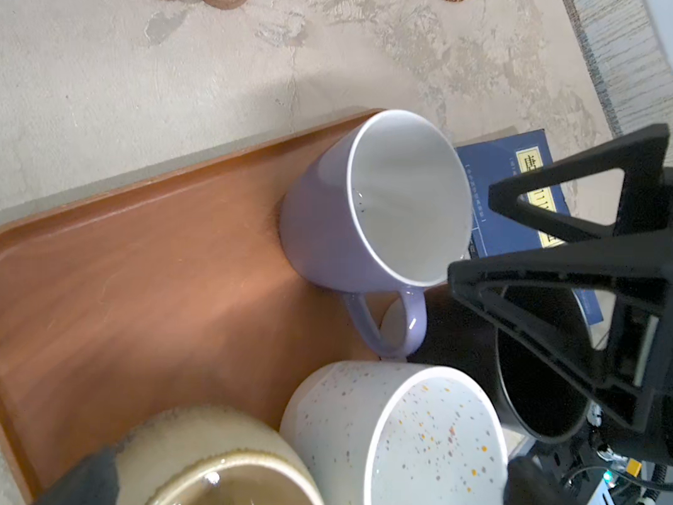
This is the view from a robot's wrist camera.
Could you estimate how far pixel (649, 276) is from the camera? 13.2cm
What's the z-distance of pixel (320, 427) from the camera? 20.5cm
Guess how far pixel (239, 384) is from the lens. 24.3cm
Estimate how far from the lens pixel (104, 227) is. 21.3cm
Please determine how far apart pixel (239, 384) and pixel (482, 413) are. 13.1cm
